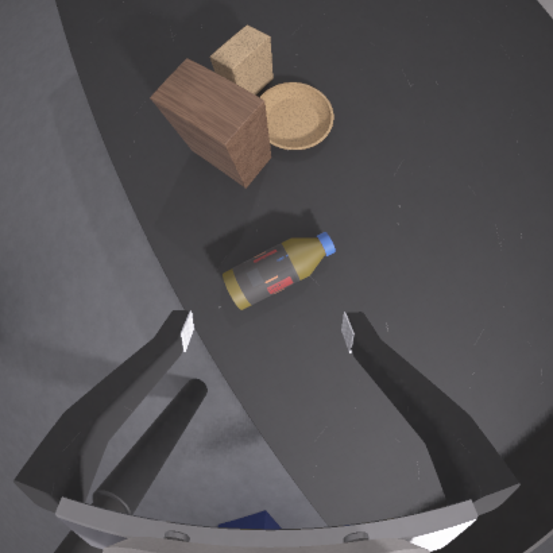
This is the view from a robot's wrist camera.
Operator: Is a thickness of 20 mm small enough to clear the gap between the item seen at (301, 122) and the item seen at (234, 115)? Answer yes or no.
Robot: No
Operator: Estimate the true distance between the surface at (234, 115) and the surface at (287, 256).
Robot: 180 mm
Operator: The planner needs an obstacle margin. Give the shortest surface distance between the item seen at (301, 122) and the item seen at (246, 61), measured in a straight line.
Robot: 16 mm
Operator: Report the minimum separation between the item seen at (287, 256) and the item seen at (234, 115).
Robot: 95 mm
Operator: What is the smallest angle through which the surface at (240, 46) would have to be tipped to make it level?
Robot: 0 deg
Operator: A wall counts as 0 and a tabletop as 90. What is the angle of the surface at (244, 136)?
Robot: 0 deg
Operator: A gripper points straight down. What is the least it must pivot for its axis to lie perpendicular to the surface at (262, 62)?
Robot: 90 deg
